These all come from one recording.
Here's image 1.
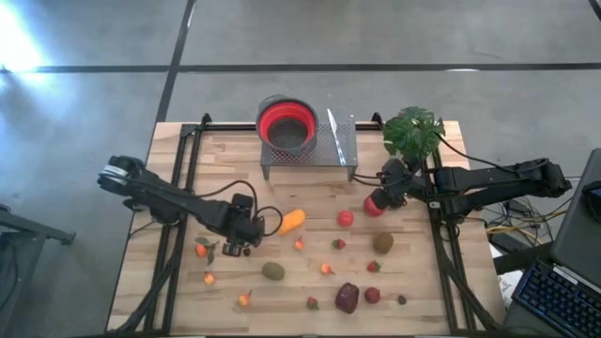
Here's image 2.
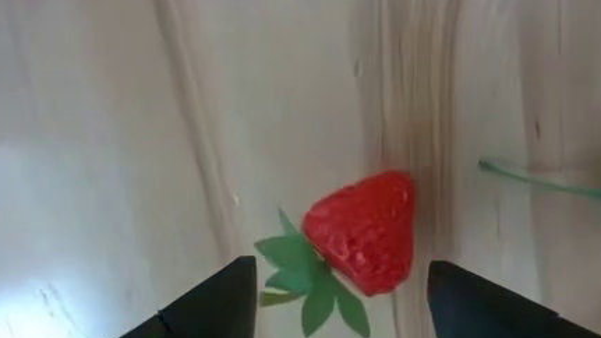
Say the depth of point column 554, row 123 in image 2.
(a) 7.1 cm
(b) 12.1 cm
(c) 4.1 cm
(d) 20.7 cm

b

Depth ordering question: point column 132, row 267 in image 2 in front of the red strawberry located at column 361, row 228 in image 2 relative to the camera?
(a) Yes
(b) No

b

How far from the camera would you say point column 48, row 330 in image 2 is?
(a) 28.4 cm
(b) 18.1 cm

b

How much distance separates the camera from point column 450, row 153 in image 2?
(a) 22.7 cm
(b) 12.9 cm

b

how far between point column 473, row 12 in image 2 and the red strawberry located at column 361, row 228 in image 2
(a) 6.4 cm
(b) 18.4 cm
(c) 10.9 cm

a

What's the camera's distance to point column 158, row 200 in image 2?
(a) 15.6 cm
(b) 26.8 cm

a

